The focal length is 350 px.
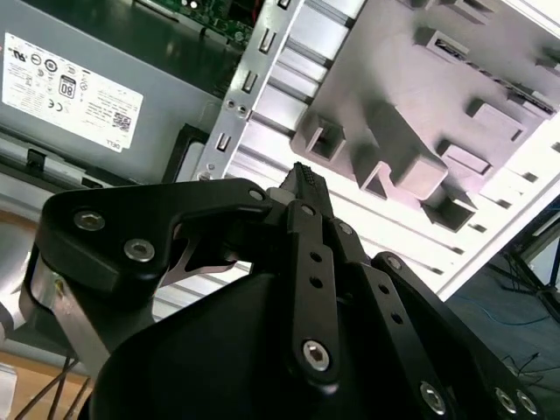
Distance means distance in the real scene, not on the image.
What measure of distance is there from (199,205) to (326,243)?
0.049 m

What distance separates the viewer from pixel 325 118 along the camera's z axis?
1.167ft

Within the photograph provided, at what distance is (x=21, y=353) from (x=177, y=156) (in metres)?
0.957

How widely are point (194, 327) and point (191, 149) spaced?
153 millimetres

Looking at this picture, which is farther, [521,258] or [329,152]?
[521,258]

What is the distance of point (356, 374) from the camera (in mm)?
74

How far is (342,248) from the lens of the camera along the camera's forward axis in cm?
11.5

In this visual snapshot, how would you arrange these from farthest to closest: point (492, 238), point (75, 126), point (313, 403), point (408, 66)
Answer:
point (492, 238)
point (408, 66)
point (75, 126)
point (313, 403)

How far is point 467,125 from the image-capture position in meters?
0.352

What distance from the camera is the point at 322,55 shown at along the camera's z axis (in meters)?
0.332

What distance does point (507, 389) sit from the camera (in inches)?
3.24

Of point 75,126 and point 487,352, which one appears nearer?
point 487,352

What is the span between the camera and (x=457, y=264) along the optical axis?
45.7 cm

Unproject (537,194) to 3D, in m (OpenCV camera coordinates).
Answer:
(0.300, -0.015, 0.398)

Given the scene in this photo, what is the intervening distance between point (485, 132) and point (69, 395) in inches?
40.02

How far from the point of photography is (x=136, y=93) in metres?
0.200

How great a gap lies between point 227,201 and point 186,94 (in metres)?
0.118

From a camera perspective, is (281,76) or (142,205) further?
(281,76)

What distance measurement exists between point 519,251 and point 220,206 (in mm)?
1508

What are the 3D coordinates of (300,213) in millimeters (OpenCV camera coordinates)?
(7, 2, 118)

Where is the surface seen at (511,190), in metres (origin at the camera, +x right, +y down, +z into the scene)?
(0.269, -0.020, 0.397)

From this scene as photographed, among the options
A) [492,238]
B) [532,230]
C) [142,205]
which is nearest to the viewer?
[142,205]

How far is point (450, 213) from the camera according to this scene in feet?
1.289
